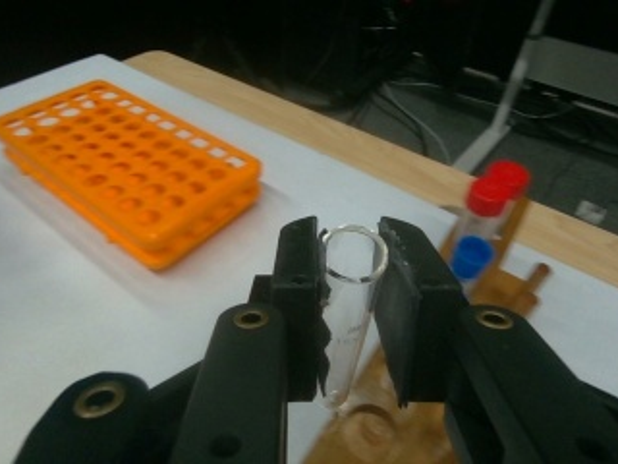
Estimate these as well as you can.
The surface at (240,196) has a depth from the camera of 14.3 inches.
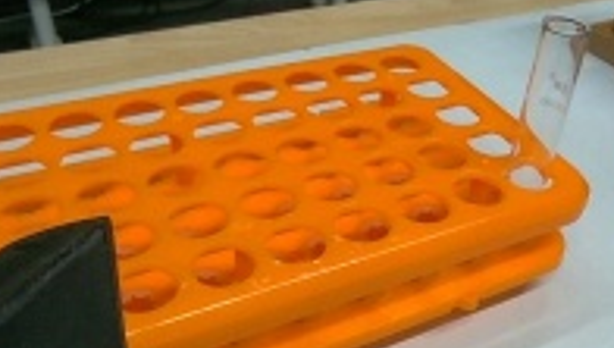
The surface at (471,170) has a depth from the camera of 9.3 inches.
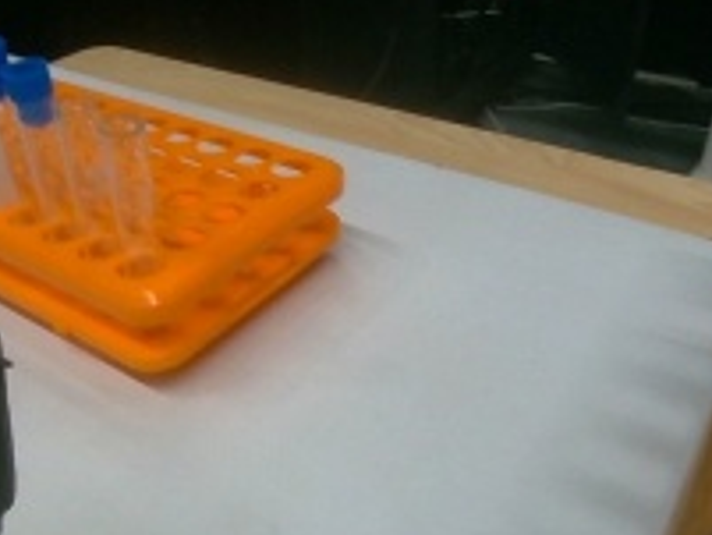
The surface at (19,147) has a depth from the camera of 11.6 inches.
